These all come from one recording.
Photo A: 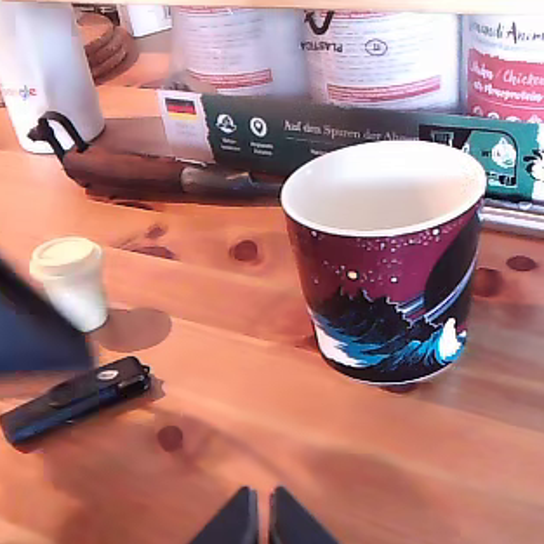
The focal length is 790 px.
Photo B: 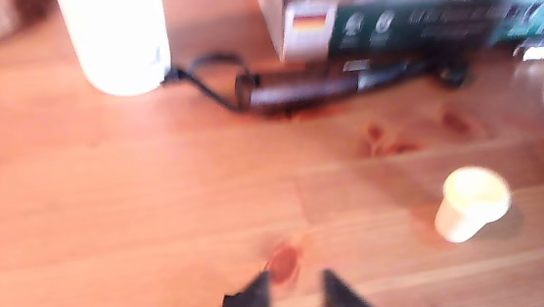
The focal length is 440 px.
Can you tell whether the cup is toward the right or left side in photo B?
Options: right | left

right

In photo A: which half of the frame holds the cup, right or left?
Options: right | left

left

